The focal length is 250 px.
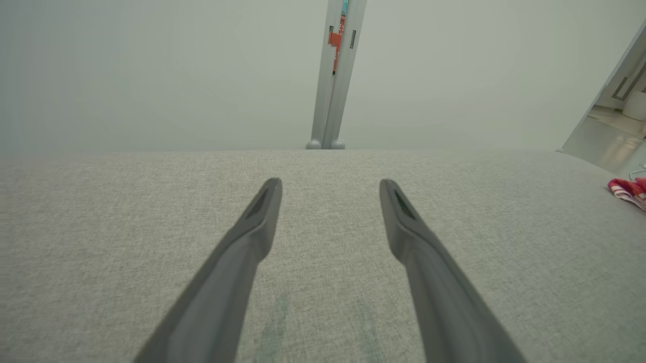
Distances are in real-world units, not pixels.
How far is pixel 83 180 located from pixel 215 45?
365mm

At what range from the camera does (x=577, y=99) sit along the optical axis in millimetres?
821

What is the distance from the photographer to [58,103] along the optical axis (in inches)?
17.71

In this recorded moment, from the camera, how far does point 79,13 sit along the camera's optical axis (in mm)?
391

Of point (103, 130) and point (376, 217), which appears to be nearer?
point (376, 217)

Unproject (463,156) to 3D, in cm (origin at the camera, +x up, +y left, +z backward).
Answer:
(2.4, -21.7, -38.5)

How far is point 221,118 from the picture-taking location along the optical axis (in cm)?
55.2

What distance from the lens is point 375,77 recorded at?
23.41 inches

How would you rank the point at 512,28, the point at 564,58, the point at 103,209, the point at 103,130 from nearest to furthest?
the point at 103,209 < the point at 103,130 < the point at 512,28 < the point at 564,58

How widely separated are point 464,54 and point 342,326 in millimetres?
711

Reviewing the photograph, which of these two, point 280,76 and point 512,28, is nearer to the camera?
point 280,76

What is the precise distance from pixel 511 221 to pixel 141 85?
636 millimetres

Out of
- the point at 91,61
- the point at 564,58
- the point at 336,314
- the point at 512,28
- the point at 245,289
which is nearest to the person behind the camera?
the point at 245,289

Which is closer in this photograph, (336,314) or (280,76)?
(336,314)

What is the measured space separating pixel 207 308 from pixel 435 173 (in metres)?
0.305

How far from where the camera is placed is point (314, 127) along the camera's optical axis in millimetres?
626

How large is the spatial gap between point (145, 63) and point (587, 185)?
2.576 feet

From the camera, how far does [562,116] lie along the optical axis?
2.780 feet

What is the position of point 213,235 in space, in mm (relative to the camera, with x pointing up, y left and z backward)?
(-46, 80, -176)

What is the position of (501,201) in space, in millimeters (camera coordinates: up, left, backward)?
(-34, -198, -273)

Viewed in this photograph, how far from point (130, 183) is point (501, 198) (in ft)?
1.247

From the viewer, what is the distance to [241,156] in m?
0.289

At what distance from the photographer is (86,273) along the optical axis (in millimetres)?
139
